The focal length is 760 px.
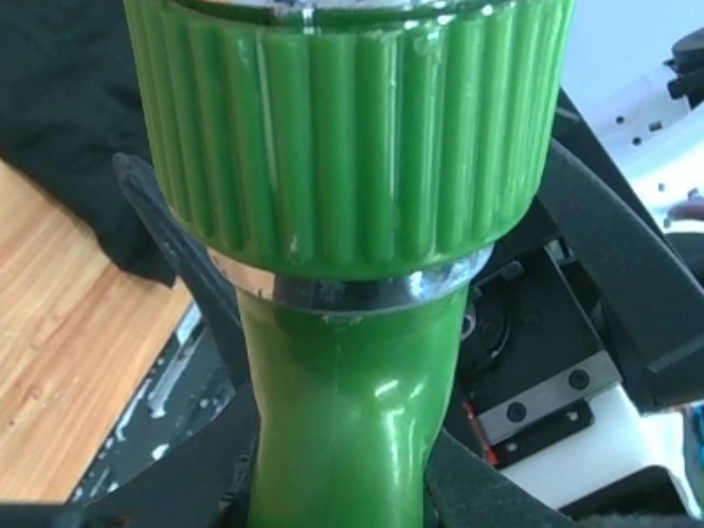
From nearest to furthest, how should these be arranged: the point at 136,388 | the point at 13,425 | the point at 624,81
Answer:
the point at 13,425 < the point at 136,388 < the point at 624,81

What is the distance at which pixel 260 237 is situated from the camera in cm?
7.5

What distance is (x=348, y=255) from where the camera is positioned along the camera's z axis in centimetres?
7.4

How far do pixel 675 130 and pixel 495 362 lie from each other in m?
0.250

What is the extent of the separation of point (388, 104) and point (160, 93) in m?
0.024

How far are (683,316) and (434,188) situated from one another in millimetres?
141

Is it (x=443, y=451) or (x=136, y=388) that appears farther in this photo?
(x=136, y=388)

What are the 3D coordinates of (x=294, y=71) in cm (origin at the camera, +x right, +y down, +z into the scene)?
(-0.5, -1.7, 6.7)

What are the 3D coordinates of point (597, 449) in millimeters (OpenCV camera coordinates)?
(72, 55, 222)

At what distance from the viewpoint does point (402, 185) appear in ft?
0.235

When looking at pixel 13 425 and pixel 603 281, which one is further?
pixel 13 425

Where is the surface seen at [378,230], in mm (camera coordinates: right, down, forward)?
(2, -3, 73)

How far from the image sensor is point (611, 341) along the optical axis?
0.722 ft

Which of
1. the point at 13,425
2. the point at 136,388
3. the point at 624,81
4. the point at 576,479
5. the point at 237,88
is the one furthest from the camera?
the point at 624,81

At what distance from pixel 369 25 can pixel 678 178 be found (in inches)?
14.26

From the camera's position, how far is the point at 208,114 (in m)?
0.072

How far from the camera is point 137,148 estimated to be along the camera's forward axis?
513 millimetres

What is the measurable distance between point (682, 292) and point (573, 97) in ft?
2.264

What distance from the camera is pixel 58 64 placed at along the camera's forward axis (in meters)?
0.469

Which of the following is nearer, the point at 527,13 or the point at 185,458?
the point at 527,13

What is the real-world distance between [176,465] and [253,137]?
0.042 metres

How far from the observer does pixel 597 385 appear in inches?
8.52

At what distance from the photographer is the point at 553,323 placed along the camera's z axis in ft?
0.736
